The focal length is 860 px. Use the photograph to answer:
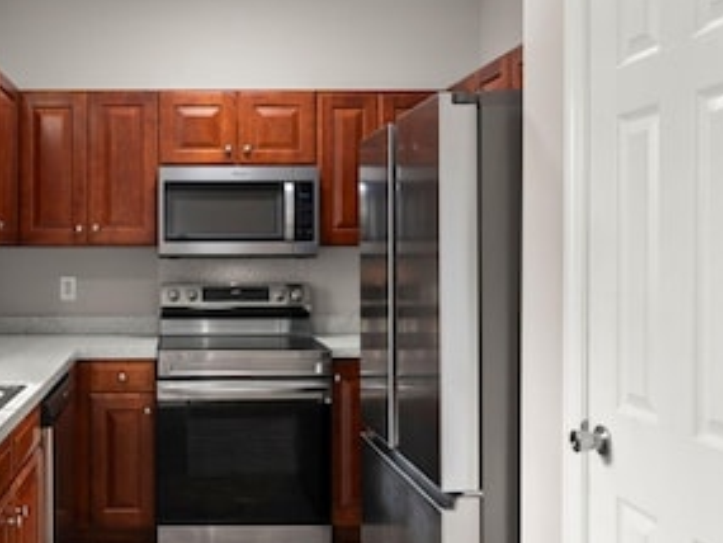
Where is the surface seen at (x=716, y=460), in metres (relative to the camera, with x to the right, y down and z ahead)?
(0.55, 0.30, 1.53)

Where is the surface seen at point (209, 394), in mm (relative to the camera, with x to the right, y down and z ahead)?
(-643, 517, 3549)

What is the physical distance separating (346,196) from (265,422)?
3.88ft

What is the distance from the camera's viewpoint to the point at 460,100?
2.27m

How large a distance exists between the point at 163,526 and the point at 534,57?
243 centimetres

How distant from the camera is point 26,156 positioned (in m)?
3.81

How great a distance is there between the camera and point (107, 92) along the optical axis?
3915mm

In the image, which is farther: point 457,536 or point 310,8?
point 310,8

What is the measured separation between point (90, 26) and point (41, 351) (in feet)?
5.73

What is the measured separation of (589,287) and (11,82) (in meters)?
2.91

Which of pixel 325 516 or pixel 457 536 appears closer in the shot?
pixel 457 536

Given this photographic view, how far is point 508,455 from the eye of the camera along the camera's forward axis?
2.33 metres

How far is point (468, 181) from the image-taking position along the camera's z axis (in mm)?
2271

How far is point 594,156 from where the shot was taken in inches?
75.2

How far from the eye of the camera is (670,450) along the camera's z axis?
1.66m

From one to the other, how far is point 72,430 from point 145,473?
388 mm

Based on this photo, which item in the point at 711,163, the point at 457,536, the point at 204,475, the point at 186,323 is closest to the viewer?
the point at 711,163

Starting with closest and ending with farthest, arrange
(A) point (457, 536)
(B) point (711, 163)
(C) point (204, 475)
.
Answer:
(B) point (711, 163) < (A) point (457, 536) < (C) point (204, 475)

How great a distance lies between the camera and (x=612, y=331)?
1.84m

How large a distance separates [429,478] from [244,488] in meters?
1.45

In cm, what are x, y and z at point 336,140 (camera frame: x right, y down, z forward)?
(-14, -62, 415)

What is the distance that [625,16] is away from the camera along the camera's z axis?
1805mm
